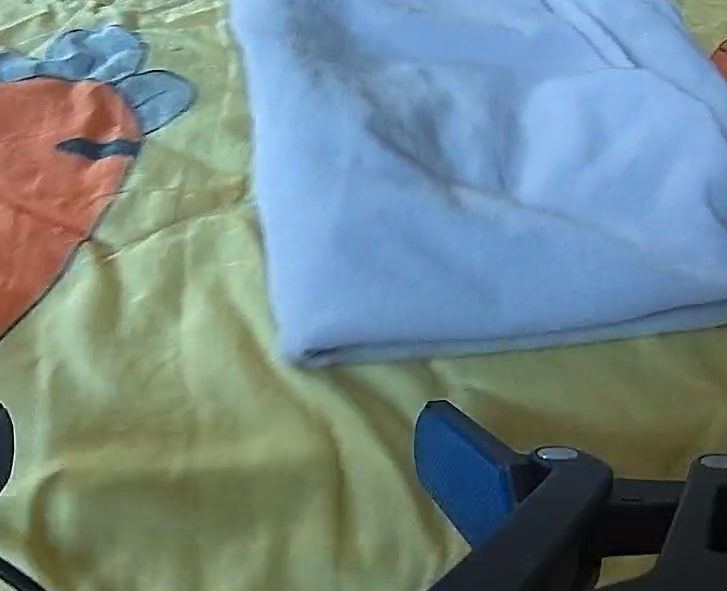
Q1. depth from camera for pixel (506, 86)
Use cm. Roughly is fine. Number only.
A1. 25

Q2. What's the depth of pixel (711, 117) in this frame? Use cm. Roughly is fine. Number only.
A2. 20

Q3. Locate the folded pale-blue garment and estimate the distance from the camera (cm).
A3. (472, 138), 23 centimeters

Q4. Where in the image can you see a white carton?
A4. No white carton in this image.

